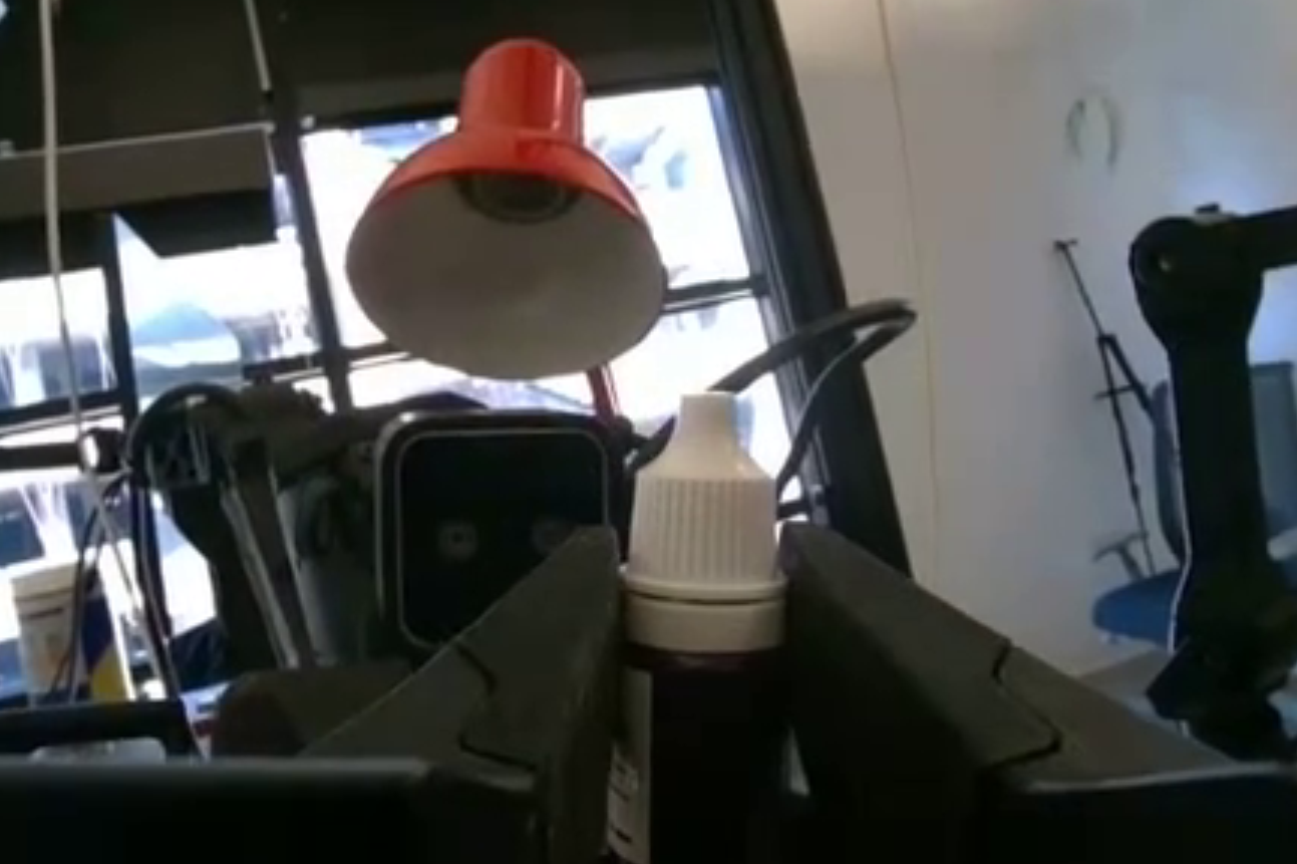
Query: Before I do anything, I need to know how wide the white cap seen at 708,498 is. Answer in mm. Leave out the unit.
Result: 13
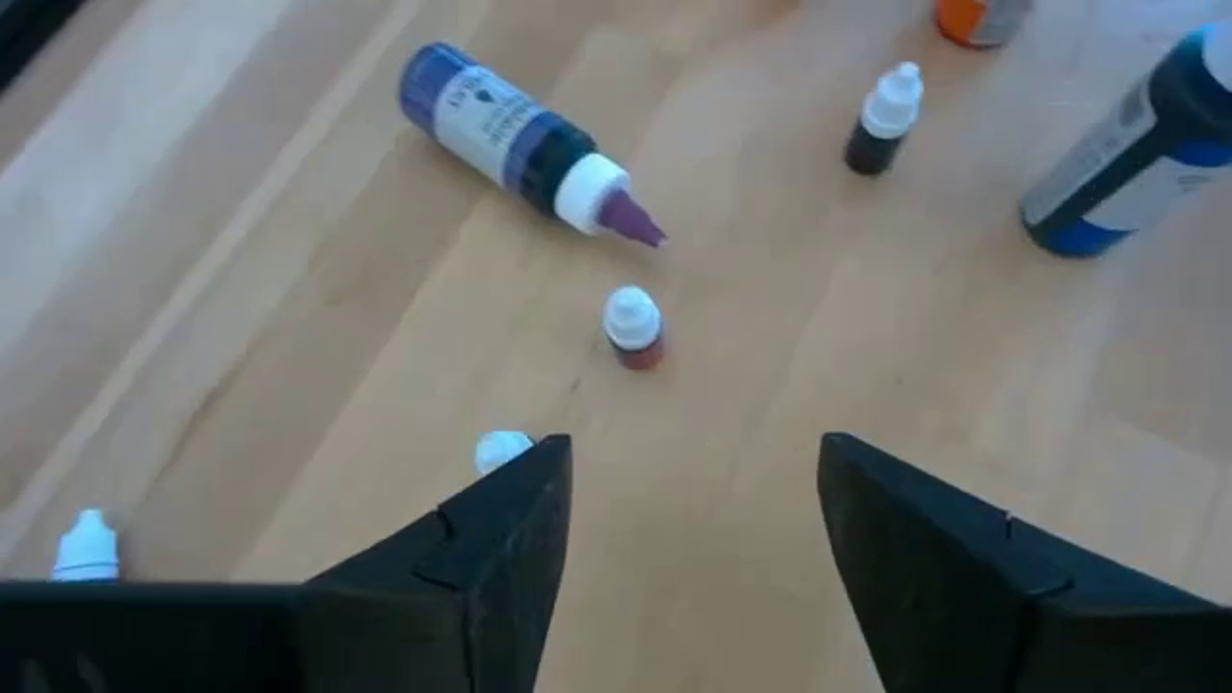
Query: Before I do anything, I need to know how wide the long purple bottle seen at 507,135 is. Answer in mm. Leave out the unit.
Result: 32
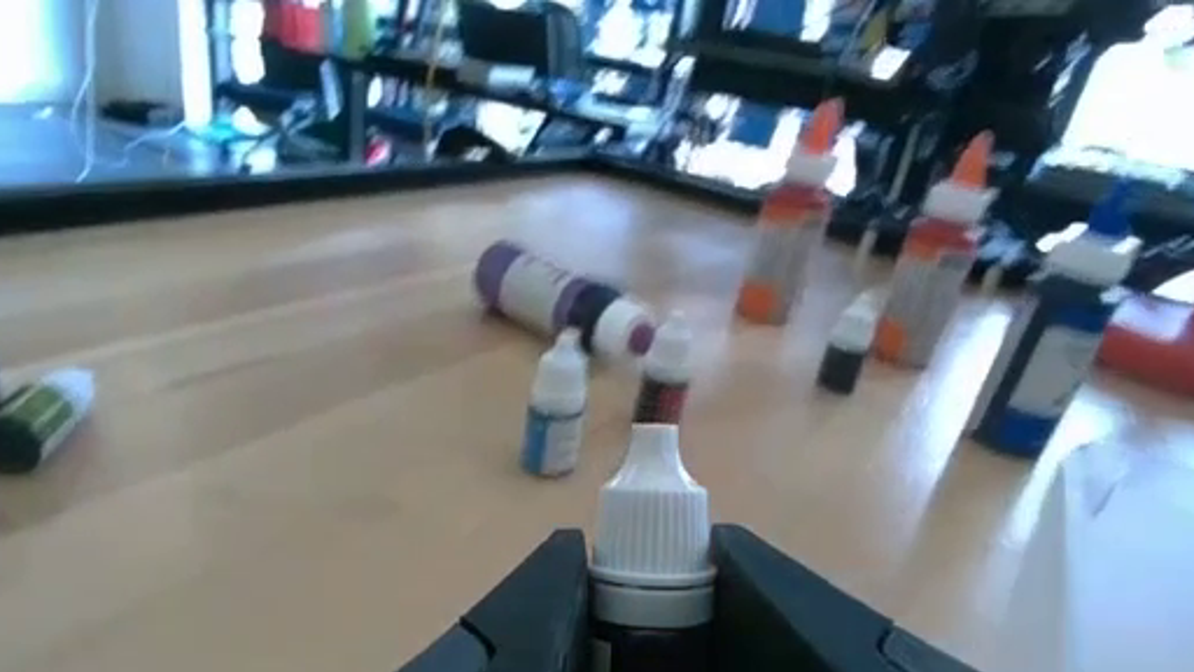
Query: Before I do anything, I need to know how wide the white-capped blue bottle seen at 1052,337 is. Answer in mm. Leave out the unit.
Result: 32
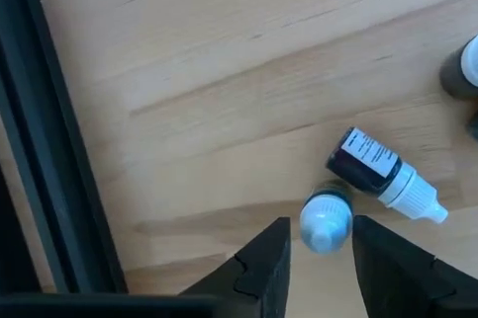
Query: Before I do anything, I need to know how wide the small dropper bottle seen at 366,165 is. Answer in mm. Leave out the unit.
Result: 16
